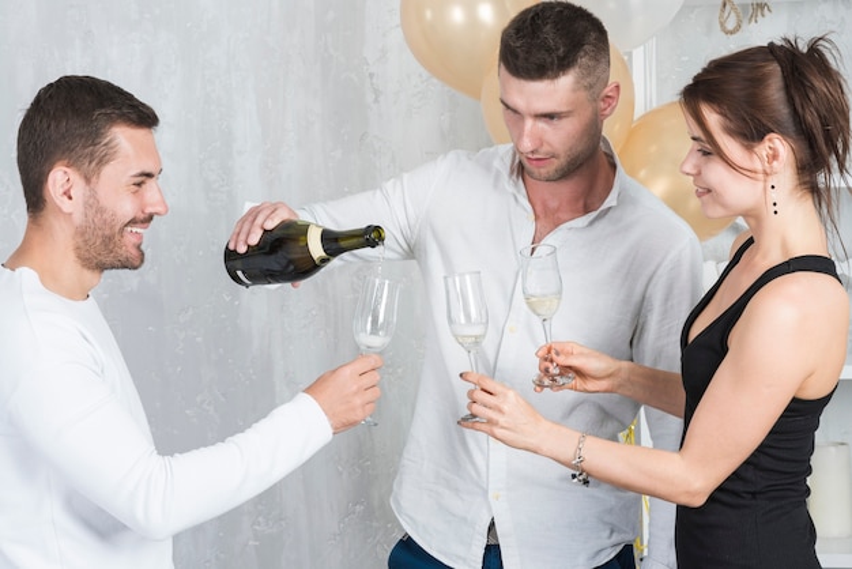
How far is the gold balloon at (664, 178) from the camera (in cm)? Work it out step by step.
Opposite edges: (646, 112), (705, 240)
Real size ≈ 31.1 cm
Size in pixels = sqrt((705 - 646)^2 + (240 - 112)^2) = 141 px
Focal length ≈ 1050 px
Depth = focal length * real size / size in pixels = 1050 * 31.1 / 141 = 231.6 cm
